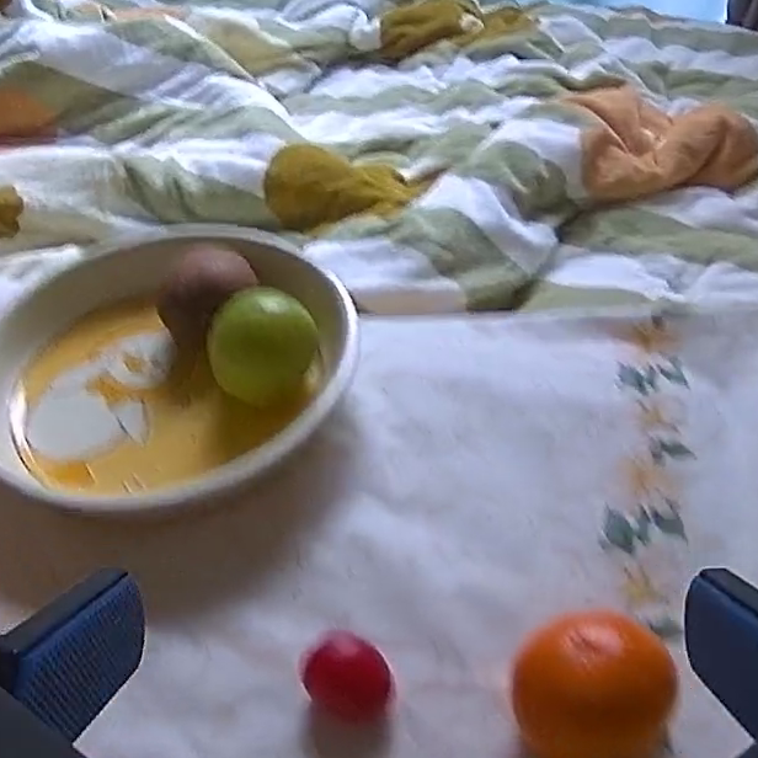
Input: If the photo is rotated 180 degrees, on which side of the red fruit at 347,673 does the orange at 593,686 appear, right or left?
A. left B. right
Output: A
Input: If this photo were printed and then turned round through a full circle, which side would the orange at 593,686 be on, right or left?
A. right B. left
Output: A
